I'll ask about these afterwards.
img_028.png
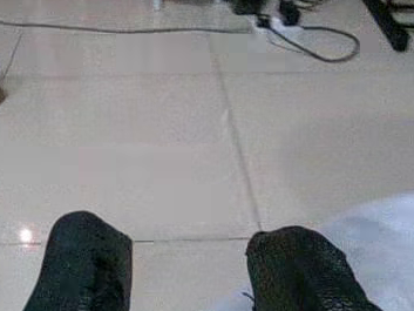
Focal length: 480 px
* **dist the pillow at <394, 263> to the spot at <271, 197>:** 56.7 cm.
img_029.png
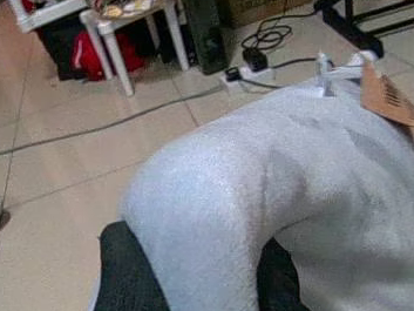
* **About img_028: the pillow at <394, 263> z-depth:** 33.9 cm.
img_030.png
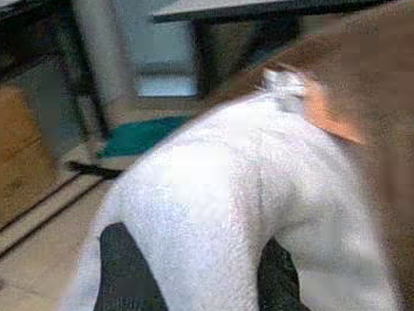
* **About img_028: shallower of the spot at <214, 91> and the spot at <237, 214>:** The spot at <237, 214>.
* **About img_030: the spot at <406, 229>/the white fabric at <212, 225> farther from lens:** The spot at <406, 229>.
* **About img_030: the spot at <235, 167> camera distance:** 7.4 cm.
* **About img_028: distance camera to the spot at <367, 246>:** 36.1 cm.
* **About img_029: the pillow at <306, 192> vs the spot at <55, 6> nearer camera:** The pillow at <306, 192>.
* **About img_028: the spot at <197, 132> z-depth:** 104.7 cm.
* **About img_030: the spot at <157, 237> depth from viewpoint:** 6.4 cm.
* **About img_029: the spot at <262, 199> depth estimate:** 7.0 cm.
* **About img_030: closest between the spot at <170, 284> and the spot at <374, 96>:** The spot at <170, 284>.
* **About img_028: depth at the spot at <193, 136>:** 103.2 cm.
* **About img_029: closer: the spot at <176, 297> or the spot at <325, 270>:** The spot at <176, 297>.
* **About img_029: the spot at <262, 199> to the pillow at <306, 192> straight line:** 2.6 cm.
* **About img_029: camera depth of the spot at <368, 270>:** 11.4 cm.
